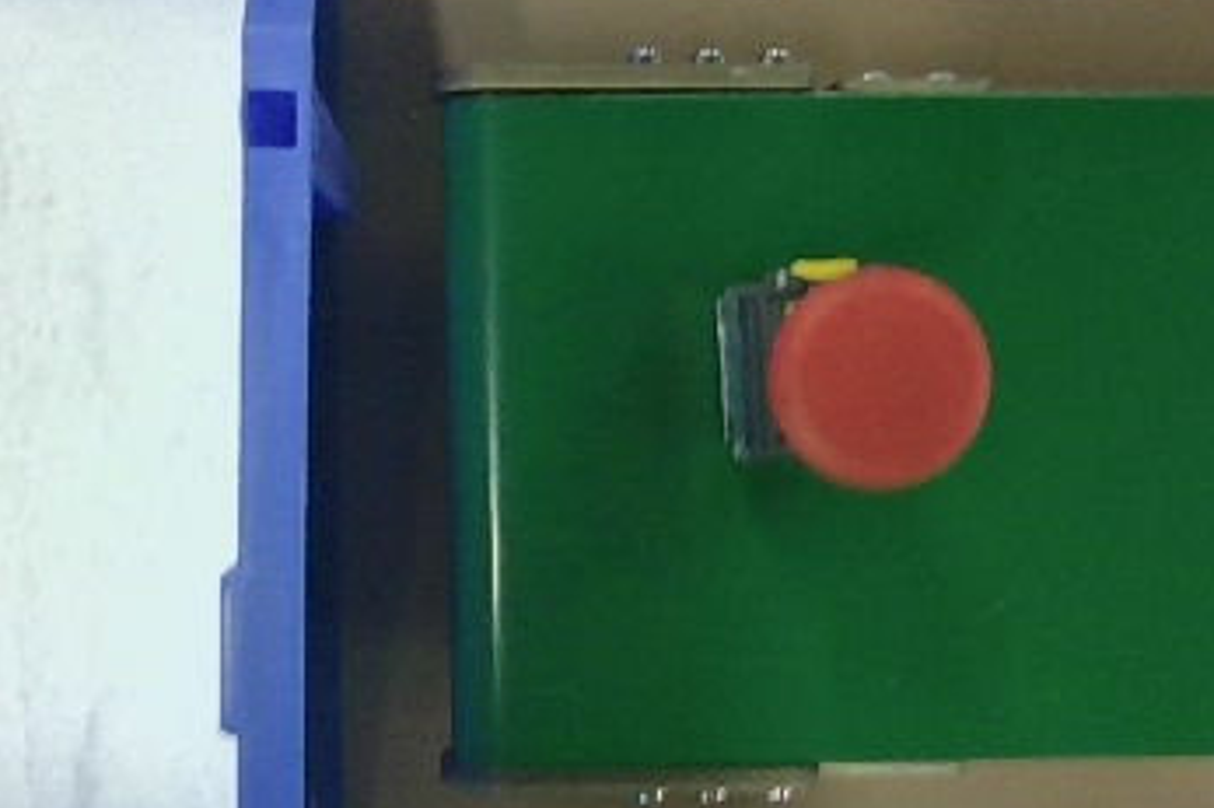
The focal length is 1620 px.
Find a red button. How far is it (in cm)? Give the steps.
Location: (876, 383)
Edge pixels: (767, 377), (991, 377)
Size in pixels = 991 - 767 = 224 px
True size ~ 4.2 cm
Distance = focal length * true size / size in pixels = 1620 * 4.2 / 224 = 30.4 cm
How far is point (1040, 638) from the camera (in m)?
0.35
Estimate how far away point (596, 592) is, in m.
0.35
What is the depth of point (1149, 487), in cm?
35.8
